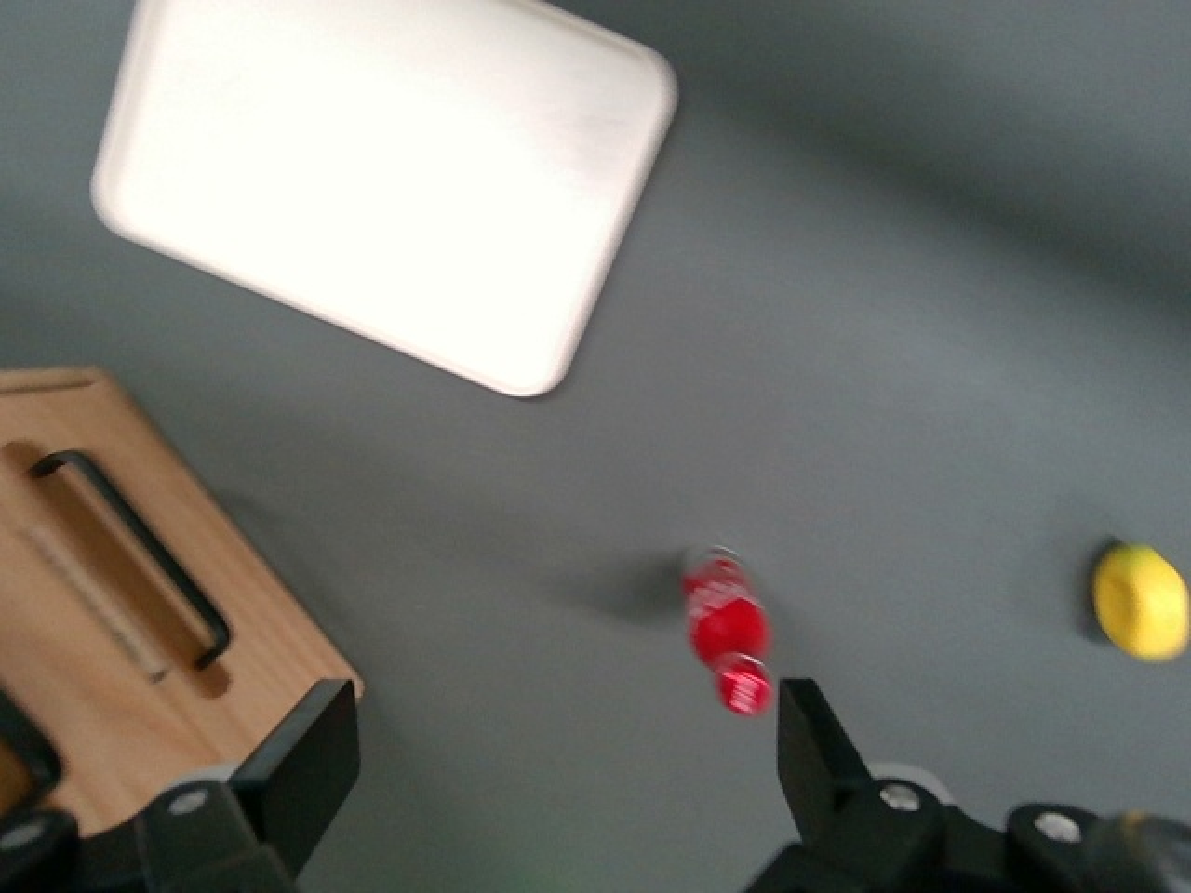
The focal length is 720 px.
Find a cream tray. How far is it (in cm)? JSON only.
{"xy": [374, 186], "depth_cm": 53.9}
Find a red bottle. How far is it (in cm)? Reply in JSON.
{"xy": [726, 635], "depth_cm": 44.6}
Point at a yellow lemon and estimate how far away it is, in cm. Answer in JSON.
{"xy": [1139, 599], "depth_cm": 52.6}
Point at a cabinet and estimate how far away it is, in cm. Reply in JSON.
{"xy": [263, 642], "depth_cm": 53.7}
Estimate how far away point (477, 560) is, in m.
0.590
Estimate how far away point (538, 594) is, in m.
0.593
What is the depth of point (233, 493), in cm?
58.9
